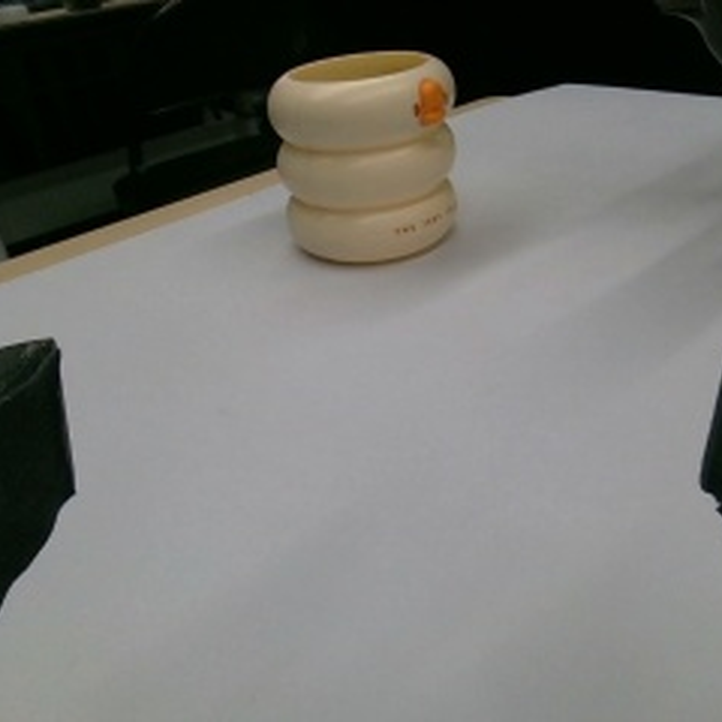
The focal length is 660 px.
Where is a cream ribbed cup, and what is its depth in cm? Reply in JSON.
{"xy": [359, 106], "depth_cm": 32.5}
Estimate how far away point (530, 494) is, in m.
0.219
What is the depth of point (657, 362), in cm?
27.3
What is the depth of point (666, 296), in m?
0.316
